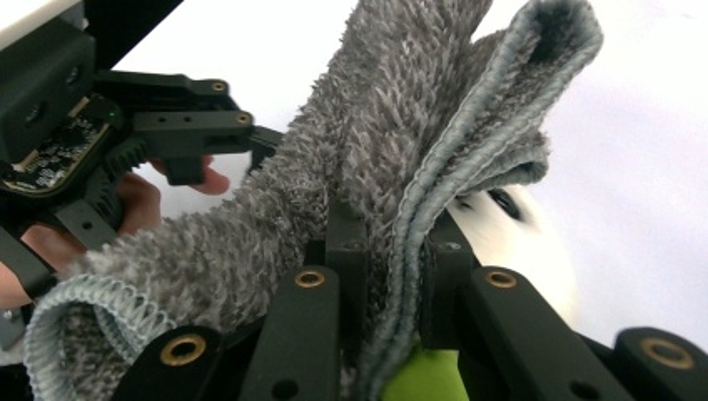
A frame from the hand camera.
closer to camera: the circuit board at (x=52, y=151) or the surface at (x=548, y=67)?
=> The surface at (x=548, y=67) is nearer the lens.
is the surface at (x=531, y=129) more distant from the lens than the surface at (x=652, y=91)
True or false?
=> false
Is the surface at (x=460, y=137) at less than 3 centimetres from the camera? True or false?
=> false
What's the distance from my viewpoint to the surface at (x=333, y=96)?
=> That's 9.5 centimetres.
I'd like the distance from the camera to the surface at (x=543, y=81).
=> Around 7.8 centimetres.
